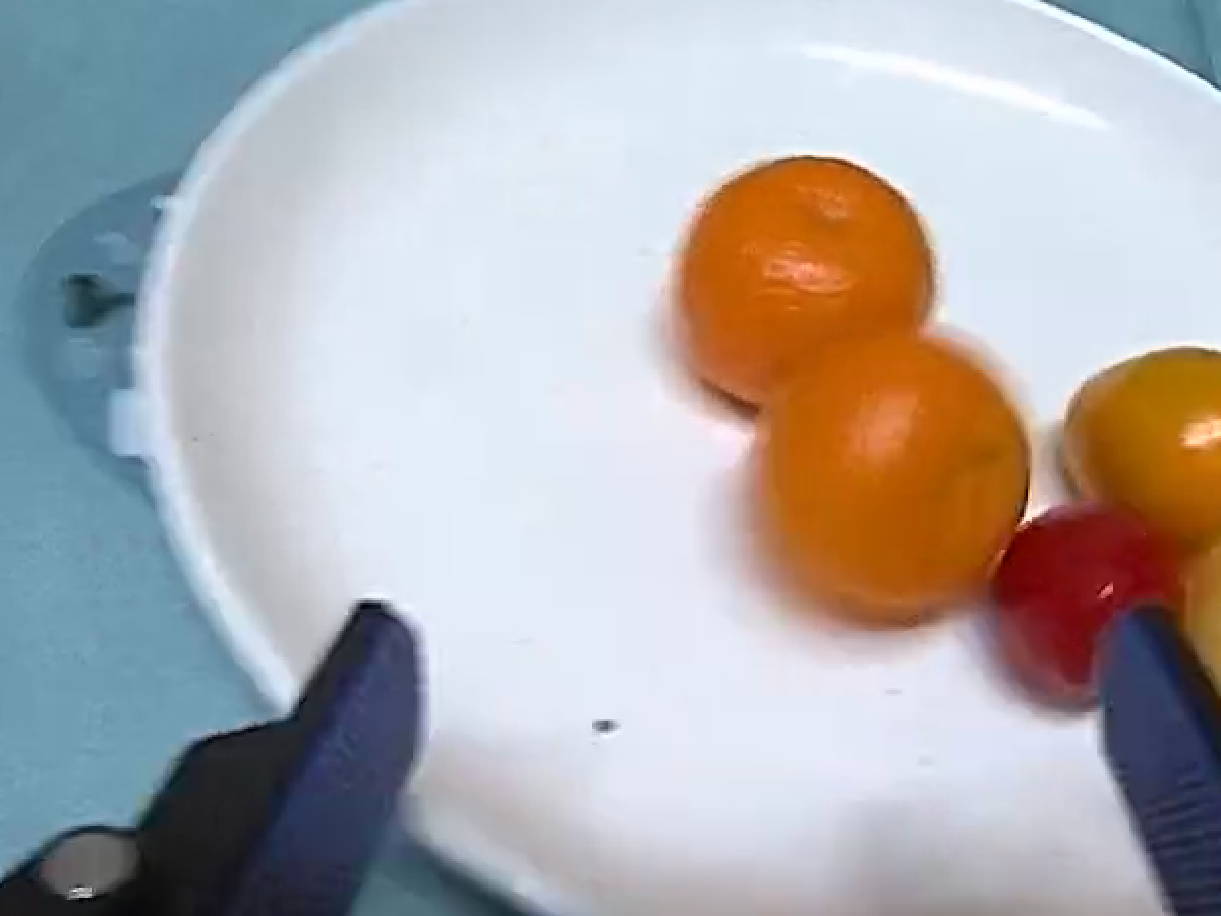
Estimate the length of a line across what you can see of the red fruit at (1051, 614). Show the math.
Real size ≈ 2.8 cm
Endpoints: (1009, 664), (1131, 522)
Size in pixels = √((1131 - 1009)² + (664 - 522)²) = 187 px
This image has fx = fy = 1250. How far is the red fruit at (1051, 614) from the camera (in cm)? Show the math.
Distance = focal length × real size / size in pixels = 1250 × 2.8 / 187 = 18.7 cm
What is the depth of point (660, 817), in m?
0.160
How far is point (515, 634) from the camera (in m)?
0.181
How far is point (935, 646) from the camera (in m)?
0.195
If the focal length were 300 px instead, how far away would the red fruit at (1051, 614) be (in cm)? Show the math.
Distance = focal length × real size / size in pixels = 300 × 2.8 / 187 = 4.5 cm
